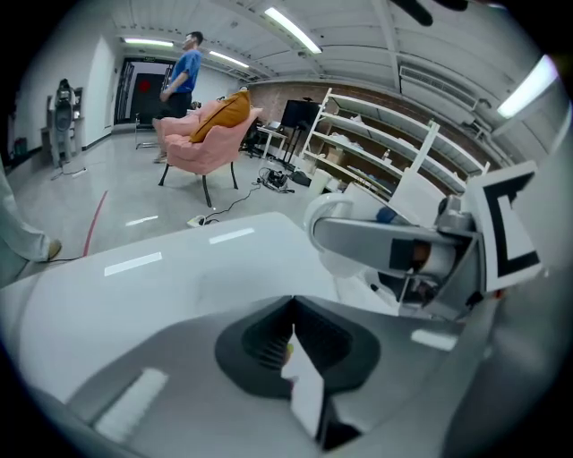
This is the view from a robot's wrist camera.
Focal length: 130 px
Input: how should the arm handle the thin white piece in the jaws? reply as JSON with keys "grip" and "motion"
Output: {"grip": "light but steady, it looks thin and could bend or slip", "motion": "move slowly and keep it clear of the table surface until placing"}
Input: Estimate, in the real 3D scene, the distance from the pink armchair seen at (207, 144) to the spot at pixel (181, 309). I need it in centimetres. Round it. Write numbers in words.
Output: Ninety-eight centimetres
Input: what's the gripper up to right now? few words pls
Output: holding a small white piece over a white table
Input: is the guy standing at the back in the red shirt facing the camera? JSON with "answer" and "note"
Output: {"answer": "no", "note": "the shirt is blue, not red, and the person is seen side-on"}
